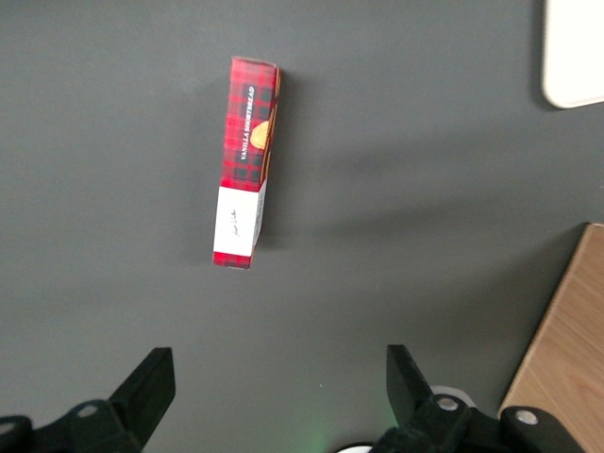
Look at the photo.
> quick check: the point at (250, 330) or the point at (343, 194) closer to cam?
the point at (343, 194)
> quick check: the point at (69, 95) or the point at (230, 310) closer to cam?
the point at (69, 95)
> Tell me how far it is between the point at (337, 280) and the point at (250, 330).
15.2 centimetres
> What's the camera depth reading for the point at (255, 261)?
50.3 centimetres
